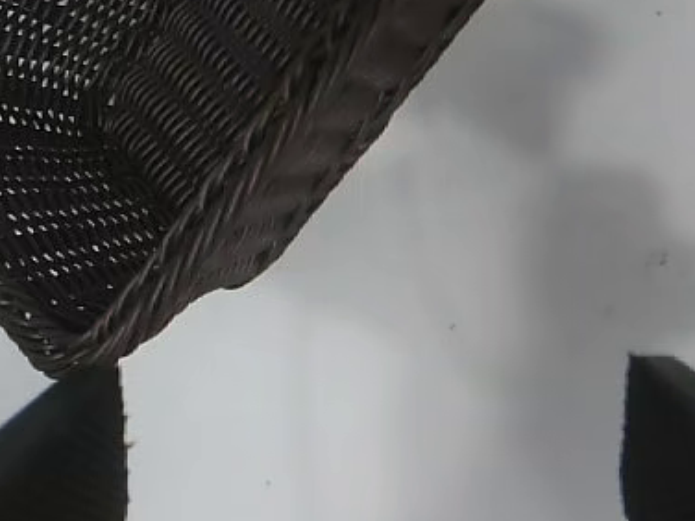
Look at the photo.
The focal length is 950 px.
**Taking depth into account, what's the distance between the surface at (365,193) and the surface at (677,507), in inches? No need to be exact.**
11 in

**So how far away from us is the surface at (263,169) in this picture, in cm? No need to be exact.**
28 cm

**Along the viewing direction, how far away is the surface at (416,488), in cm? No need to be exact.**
34 cm

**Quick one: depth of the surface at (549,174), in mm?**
338 mm

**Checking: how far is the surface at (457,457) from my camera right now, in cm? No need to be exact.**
34 cm

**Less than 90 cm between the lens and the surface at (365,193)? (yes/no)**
yes

